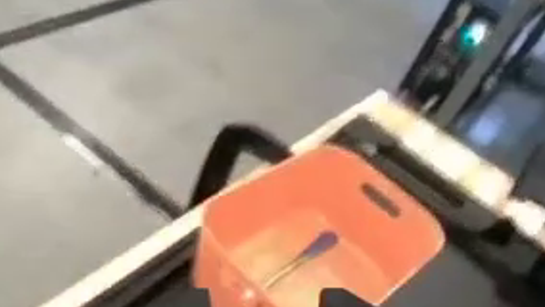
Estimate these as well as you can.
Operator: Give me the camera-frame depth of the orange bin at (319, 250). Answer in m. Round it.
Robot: 0.6 meters
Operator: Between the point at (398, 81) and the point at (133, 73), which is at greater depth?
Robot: the point at (398, 81)
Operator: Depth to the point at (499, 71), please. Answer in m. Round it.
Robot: 2.7 meters
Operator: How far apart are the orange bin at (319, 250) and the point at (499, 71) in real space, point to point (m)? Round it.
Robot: 2.3 meters
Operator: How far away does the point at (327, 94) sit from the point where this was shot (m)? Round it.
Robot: 2.5 meters
